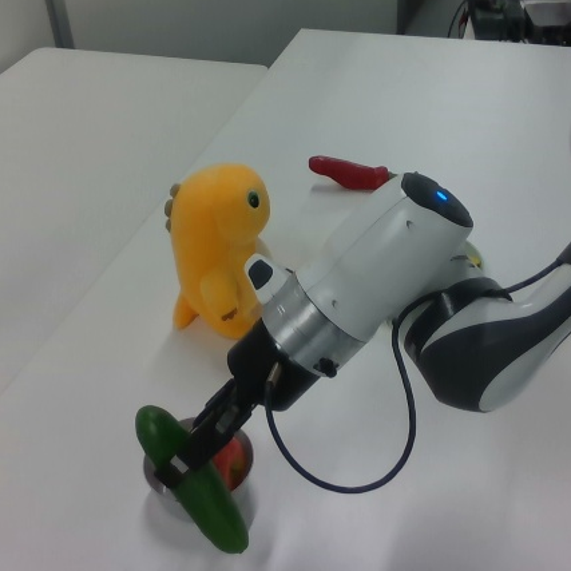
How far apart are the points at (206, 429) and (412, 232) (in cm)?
23.2
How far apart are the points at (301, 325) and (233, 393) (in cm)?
9.2
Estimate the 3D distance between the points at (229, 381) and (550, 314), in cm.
28.3
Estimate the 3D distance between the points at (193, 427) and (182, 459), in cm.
3.1
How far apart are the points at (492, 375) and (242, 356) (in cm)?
20.5
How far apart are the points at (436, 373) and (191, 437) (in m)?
0.211
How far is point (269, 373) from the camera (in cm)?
68.1
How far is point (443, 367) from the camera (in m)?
0.669
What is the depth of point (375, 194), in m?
0.659
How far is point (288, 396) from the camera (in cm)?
69.2
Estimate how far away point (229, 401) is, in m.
0.693
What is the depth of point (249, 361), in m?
0.689
